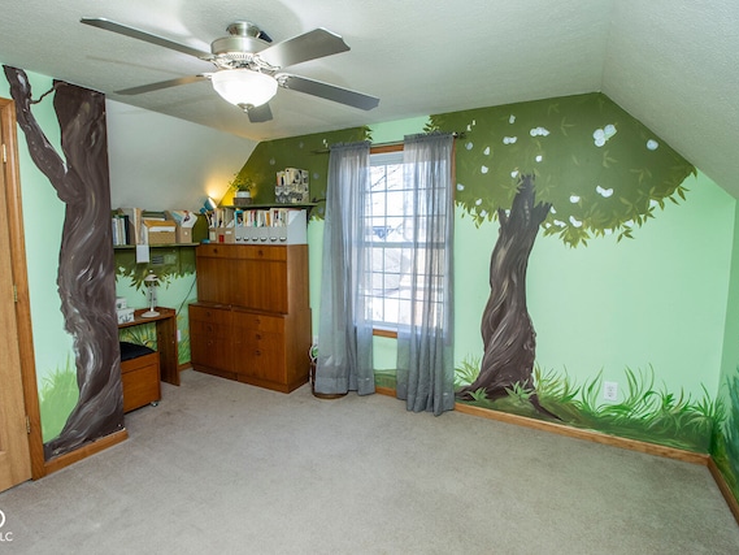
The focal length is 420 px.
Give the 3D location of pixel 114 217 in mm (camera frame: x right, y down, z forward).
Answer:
(-2011, -471, 3214)

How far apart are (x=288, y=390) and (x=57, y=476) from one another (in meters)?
1.68

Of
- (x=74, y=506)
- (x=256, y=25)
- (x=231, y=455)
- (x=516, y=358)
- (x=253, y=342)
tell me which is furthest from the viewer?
(x=253, y=342)

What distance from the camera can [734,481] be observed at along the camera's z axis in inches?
88.4

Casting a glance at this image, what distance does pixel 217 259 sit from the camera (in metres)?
3.94

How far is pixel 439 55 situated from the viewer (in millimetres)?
2093

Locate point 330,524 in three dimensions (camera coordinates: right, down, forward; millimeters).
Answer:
(-193, 1199, 2027)

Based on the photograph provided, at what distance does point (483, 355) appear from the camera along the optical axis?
3.20 metres

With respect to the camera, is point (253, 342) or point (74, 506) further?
point (253, 342)

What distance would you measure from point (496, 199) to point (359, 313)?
142 cm

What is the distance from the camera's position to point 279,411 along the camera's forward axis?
324 centimetres

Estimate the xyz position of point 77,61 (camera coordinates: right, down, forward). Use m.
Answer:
(-1.52, -1.12, 2.11)

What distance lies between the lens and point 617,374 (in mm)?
2829

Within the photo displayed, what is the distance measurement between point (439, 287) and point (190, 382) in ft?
7.97

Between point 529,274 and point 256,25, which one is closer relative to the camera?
point 256,25

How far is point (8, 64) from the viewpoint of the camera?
2122mm

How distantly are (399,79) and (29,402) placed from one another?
9.22 feet

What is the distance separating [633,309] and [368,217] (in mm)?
1982

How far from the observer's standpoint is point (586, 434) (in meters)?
2.89

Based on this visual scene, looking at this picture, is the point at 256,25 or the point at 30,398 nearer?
the point at 256,25

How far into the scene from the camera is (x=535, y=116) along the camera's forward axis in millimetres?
2873

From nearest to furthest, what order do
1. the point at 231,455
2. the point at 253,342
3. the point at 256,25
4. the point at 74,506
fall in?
the point at 256,25 → the point at 74,506 → the point at 231,455 → the point at 253,342

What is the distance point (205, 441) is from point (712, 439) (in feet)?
10.4
